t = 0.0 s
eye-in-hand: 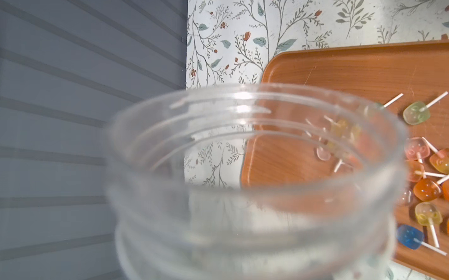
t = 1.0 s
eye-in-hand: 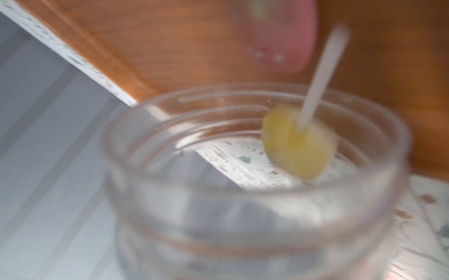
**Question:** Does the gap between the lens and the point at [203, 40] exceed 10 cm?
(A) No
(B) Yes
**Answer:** (A) No

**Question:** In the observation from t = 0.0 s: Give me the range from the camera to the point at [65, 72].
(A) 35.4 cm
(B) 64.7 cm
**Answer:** (A) 35.4 cm

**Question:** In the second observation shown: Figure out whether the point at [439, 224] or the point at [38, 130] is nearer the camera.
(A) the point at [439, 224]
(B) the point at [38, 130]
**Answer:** (A) the point at [439, 224]

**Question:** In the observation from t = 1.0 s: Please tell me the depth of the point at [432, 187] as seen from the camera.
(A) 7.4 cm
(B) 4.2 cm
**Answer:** (A) 7.4 cm

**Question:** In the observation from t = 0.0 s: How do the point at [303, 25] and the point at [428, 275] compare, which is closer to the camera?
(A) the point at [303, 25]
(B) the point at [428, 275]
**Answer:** (B) the point at [428, 275]

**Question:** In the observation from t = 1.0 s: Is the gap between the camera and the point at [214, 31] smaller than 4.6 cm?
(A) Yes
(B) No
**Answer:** (B) No

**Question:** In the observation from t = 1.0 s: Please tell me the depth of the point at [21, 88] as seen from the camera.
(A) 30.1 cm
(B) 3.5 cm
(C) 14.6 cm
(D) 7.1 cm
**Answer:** (A) 30.1 cm

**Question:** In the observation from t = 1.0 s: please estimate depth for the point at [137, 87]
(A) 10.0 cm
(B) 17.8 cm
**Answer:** (B) 17.8 cm

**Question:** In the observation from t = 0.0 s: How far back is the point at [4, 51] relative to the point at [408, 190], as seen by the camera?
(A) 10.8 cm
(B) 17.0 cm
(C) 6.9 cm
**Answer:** (A) 10.8 cm

